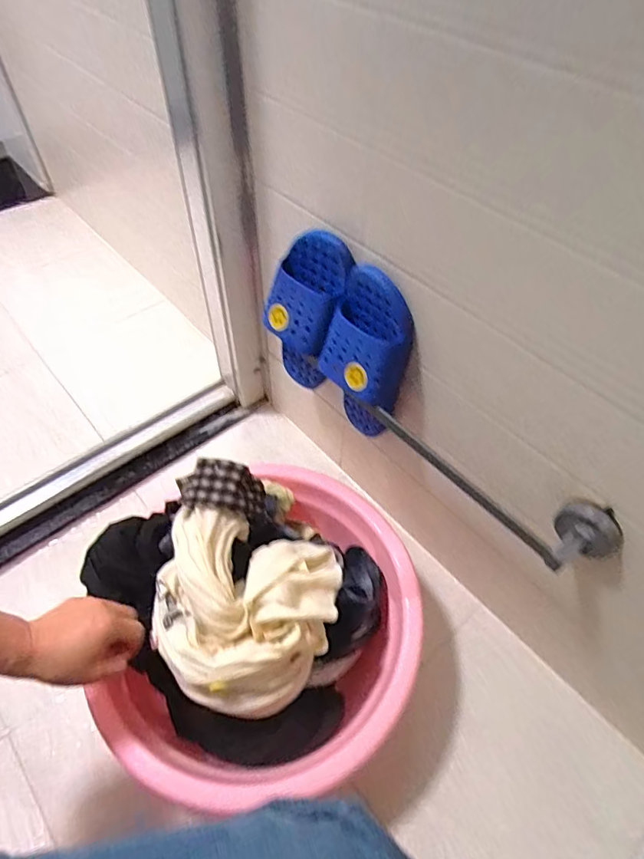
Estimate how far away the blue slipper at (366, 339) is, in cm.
60.9
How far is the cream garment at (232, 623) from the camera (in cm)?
53.1
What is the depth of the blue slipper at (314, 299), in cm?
64.8
